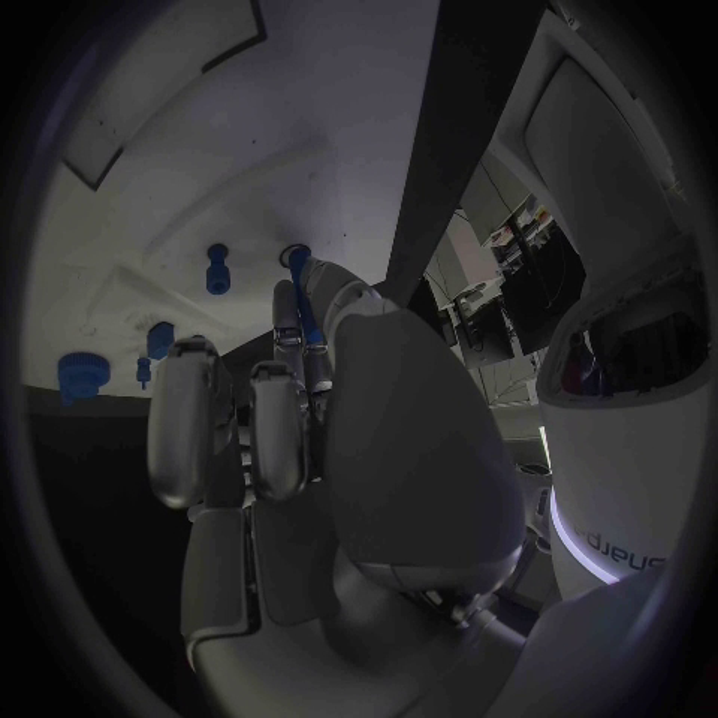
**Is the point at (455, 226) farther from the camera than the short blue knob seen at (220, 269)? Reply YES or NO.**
YES

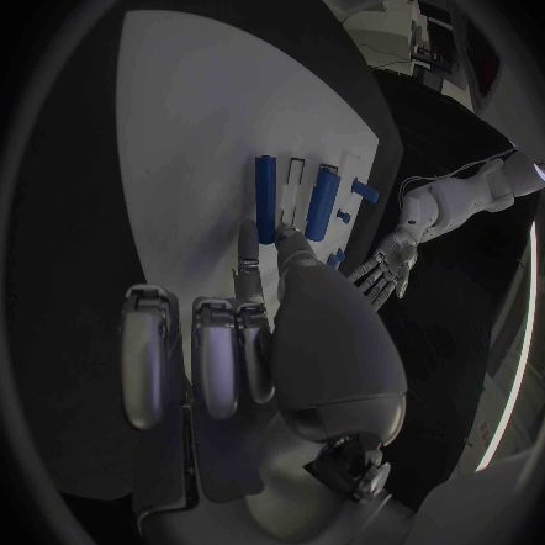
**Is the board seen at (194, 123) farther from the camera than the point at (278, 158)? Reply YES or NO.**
NO

